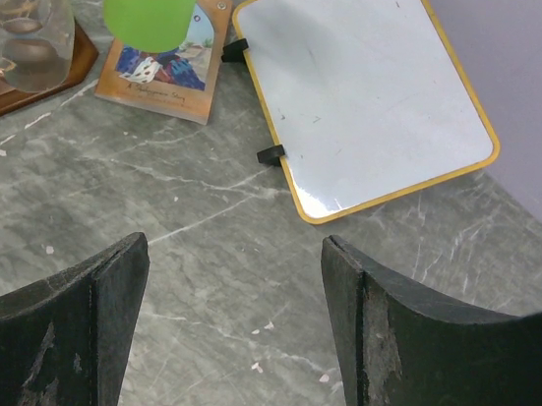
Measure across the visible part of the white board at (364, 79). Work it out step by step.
True size ≈ 20.9 cm
Edges: (266, 113), (451, 49)
Size in pixels = √((451 - 266)² + (113 - 49)²) = 196 px
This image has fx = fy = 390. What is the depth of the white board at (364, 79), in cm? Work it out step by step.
Distance = focal length × true size / size in pixels = 390 × 20.9 / 196 = 41.6 cm
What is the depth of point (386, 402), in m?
0.085
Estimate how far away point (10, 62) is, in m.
0.258
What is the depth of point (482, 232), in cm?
51.8
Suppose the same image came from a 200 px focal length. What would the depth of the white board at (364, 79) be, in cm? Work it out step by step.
Distance = focal length × true size / size in pixels = 200 × 20.9 / 196 = 21.3 cm
